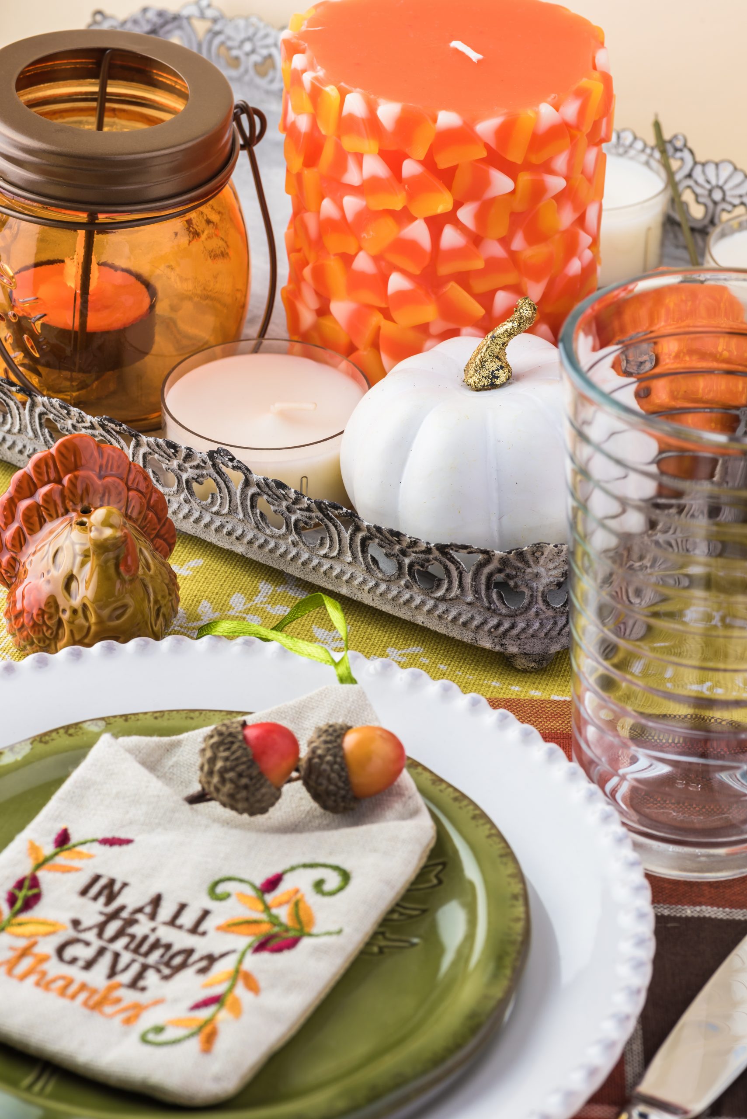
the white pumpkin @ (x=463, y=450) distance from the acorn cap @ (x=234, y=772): 19.2 cm
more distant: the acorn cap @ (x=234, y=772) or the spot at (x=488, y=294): the spot at (x=488, y=294)
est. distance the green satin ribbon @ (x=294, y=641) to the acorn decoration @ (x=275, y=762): 8.0 cm
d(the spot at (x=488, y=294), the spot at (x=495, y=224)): 3.0 cm
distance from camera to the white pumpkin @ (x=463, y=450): 60.7 cm
